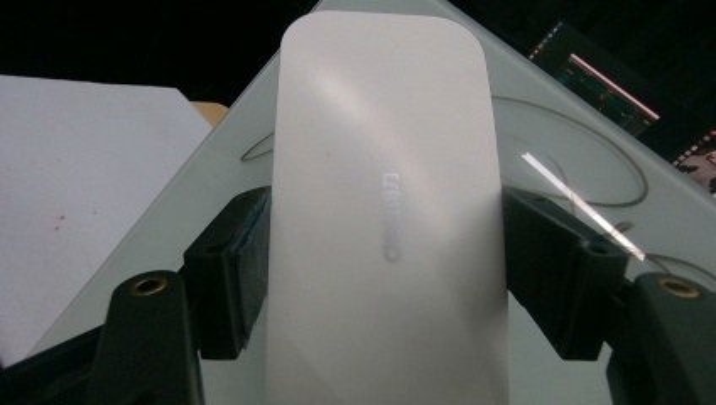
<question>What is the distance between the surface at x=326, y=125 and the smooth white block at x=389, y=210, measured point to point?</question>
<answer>2.8 cm.</answer>
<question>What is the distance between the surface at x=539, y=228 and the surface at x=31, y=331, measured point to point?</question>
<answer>29.2 cm.</answer>
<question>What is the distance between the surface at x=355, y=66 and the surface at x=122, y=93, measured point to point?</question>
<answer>46.9 cm.</answer>
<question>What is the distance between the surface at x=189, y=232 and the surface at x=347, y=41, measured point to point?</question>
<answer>13.2 cm.</answer>
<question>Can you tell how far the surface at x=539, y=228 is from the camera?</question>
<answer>8.1 cm.</answer>
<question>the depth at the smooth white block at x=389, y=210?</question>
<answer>9.3 cm.</answer>
